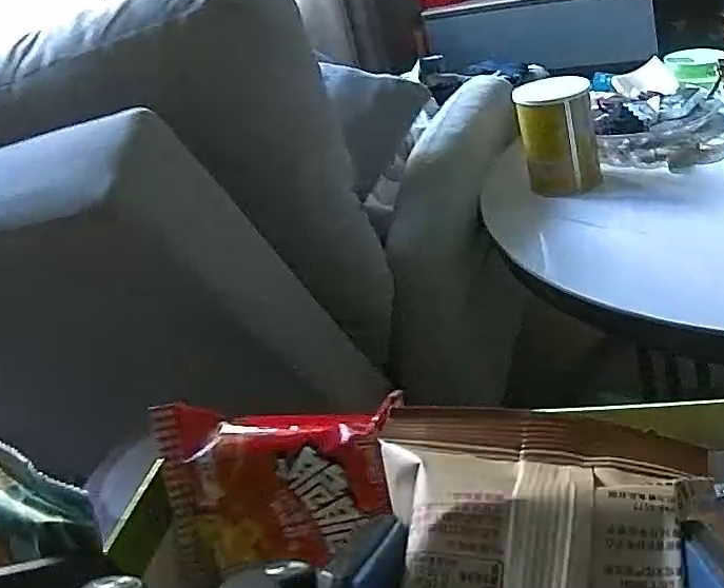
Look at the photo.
Query: Please report the distance between the lens and the spot at pixel (547, 490).
Result: About 124 millimetres.
Query: Estimate the true distance between the spot at pixel (552, 426) and the spot at pixel (162, 371).
Result: About 475 millimetres.
Query: Depth reading at the spot at pixel (476, 170)?
Result: About 858 millimetres.
Query: Distance between the spot at pixel (547, 490) and the spot at pixel (174, 441) please
Result: About 211 millimetres.
Query: depth of the spot at pixel (188, 383) relative to the spot at pixel (174, 441), how much more
Result: About 281 millimetres.
Query: I'd like to know which is nearer the camera: the spot at pixel (162, 371) or the spot at pixel (186, 163).
Result: The spot at pixel (186, 163).
Query: Give the 3D distance separating the spot at pixel (476, 170) and the spot at pixel (186, 163).
Result: About 459 millimetres.
